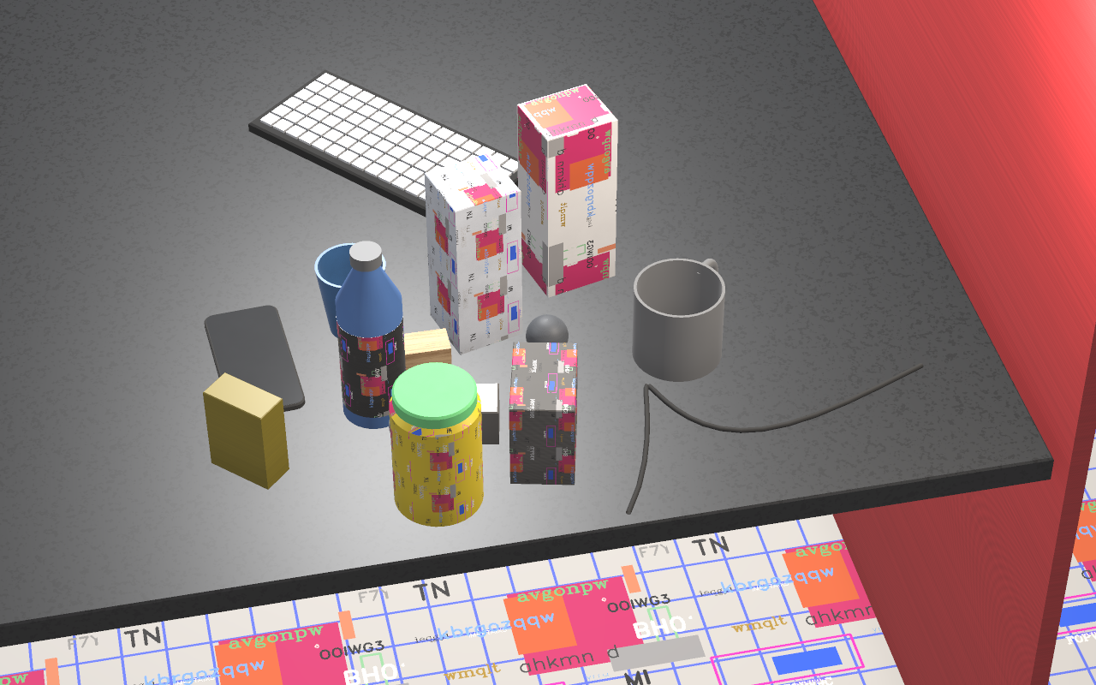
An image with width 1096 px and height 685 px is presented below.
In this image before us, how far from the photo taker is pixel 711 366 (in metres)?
2.586

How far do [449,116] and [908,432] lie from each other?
27.25 inches

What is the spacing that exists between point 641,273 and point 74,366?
57.5cm

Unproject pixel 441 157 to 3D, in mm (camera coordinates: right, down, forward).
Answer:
(-116, -202, 2830)

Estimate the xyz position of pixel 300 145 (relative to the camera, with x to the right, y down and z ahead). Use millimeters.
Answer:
(-272, -216, 2852)

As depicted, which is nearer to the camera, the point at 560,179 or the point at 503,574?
the point at 560,179

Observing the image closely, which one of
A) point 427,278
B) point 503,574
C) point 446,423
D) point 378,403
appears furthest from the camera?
point 503,574

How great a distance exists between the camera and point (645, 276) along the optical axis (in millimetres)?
2583

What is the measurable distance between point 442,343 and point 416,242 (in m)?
0.200

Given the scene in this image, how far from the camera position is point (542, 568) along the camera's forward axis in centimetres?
332.0

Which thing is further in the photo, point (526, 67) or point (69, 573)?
point (526, 67)

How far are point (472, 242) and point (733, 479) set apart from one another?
0.341 m

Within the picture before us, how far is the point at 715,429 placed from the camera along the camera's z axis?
252.6cm

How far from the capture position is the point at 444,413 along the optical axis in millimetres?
2341

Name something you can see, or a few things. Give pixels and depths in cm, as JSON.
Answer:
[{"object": "ball", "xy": [547, 330], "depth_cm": 258.0}, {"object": "box", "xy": [543, 413], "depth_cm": 241.0}]

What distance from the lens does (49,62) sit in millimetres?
2995

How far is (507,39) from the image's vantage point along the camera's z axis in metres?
3.026

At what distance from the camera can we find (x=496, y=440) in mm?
2509
